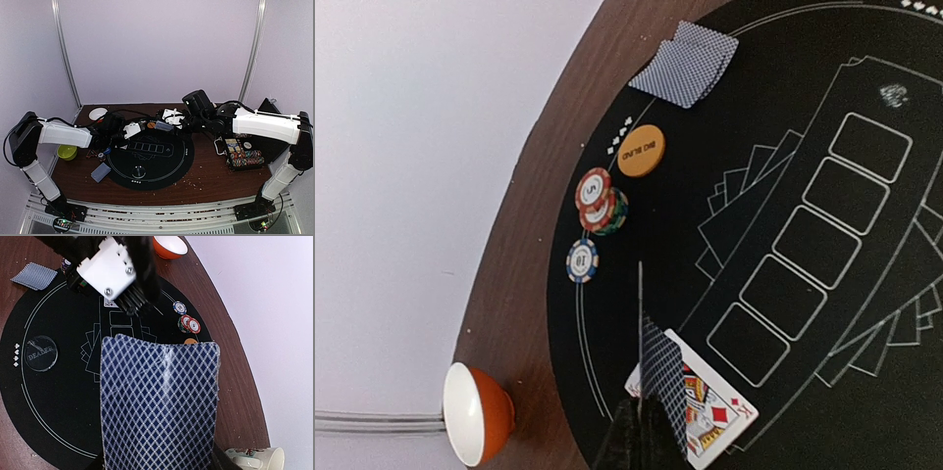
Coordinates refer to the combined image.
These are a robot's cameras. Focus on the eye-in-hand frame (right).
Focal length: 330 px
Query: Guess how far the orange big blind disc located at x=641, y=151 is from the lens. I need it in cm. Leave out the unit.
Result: 26.9
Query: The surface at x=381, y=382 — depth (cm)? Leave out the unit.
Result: 39.2
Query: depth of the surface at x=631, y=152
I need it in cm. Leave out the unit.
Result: 27.7
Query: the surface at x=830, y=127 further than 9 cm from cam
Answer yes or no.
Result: yes
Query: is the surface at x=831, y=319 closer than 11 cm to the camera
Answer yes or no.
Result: no
